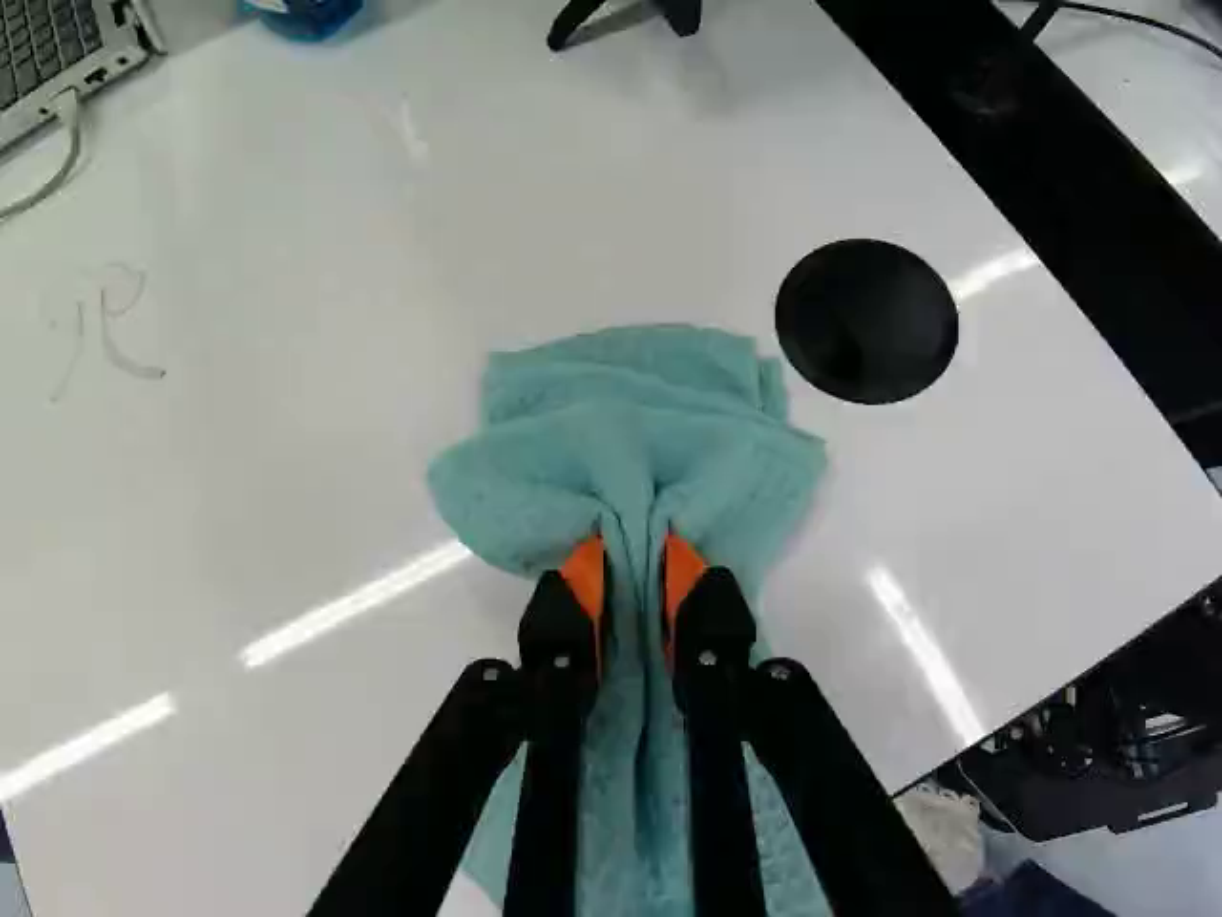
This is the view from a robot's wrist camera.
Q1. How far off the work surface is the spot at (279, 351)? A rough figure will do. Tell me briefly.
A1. Relative to the work surface, the height of the spot at (279, 351) is 0.00 m.

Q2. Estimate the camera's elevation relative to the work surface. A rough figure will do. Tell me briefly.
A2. The lens's height over the work surface is 0.22 m.

